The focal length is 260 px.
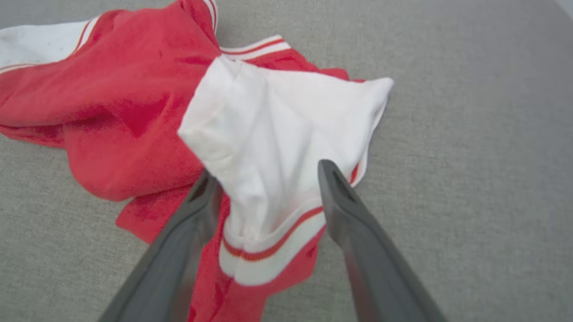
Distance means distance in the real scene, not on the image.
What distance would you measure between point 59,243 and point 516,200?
0.286 metres

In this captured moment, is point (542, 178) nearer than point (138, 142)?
No

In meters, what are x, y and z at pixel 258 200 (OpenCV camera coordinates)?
(-0.011, 0.015, 0.098)

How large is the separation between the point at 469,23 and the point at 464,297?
23.4 centimetres

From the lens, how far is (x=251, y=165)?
0.316ft

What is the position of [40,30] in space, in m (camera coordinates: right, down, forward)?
(-0.237, -0.126, 0.214)

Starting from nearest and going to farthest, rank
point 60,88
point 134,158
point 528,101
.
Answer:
1. point 134,158
2. point 60,88
3. point 528,101

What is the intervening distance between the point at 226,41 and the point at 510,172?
0.230 meters

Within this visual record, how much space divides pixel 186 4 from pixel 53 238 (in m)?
0.176

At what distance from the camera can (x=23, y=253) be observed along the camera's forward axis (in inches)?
5.64

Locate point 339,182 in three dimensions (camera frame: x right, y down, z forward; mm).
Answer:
(19, 8, 94)

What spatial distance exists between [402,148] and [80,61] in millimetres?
220

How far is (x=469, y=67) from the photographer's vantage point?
0.210m

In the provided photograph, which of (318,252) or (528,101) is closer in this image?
(318,252)

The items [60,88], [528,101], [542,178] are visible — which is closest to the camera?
[60,88]

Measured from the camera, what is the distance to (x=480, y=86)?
20.1 centimetres

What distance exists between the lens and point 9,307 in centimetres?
13.4

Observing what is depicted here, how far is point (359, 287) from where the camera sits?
69 mm

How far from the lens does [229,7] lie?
235 mm

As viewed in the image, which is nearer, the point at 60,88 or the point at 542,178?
the point at 60,88

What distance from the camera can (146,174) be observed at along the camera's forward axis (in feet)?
0.388

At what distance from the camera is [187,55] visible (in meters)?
0.141

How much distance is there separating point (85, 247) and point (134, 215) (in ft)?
0.153
